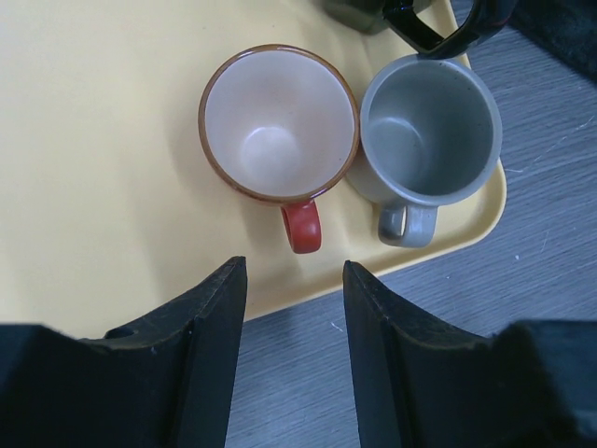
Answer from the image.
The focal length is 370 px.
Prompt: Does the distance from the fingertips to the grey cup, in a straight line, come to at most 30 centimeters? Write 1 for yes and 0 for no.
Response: 1

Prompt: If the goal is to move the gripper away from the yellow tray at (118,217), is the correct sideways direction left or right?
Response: Right.

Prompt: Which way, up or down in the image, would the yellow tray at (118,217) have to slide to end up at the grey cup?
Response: Up.

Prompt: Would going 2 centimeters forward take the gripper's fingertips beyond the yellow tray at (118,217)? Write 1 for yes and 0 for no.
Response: 0

